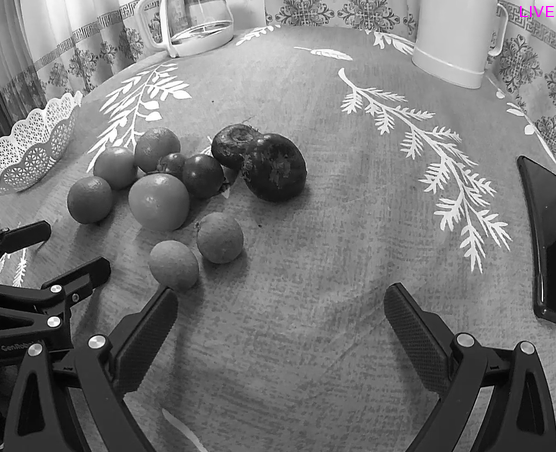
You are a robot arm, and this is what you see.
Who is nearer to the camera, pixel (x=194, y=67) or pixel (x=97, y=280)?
pixel (x=97, y=280)

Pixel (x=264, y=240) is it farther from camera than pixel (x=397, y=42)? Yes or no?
no

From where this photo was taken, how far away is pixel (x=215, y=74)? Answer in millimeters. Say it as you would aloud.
three hundred seven millimetres

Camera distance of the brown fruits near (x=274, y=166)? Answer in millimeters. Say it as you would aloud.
one hundred fifty-one millimetres

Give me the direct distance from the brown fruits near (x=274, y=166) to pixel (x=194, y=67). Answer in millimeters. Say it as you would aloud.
three hundred twenty millimetres

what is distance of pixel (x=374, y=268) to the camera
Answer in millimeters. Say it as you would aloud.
one hundred thirty millimetres

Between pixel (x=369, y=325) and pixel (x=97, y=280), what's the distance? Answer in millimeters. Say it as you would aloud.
one hundred fifty-eight millimetres

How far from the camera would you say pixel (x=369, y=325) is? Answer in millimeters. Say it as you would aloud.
one hundred twelve millimetres

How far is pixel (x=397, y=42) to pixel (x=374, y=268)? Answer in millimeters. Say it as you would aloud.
four hundred seventy-two millimetres

